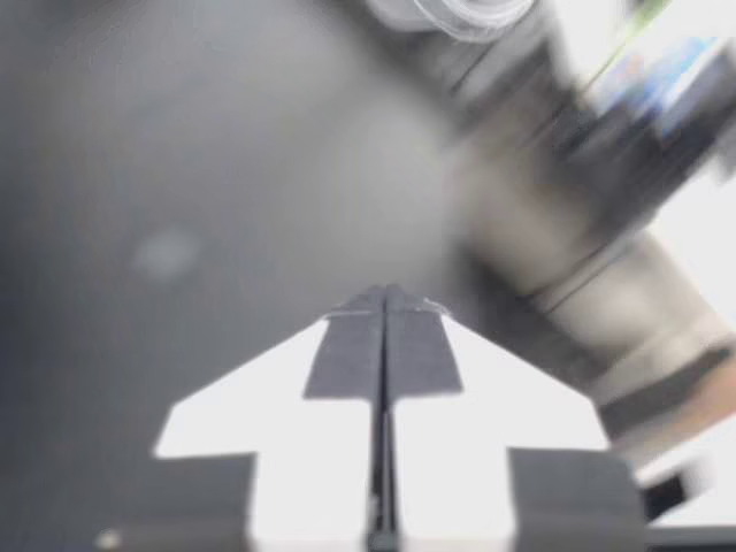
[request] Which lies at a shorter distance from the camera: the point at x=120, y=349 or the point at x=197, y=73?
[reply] the point at x=120, y=349
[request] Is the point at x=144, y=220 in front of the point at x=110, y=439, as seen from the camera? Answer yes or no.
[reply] no
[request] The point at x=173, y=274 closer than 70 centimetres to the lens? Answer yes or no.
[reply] yes
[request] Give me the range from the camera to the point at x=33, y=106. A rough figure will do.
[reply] 31 centimetres
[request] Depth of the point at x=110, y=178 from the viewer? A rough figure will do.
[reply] 33 centimetres
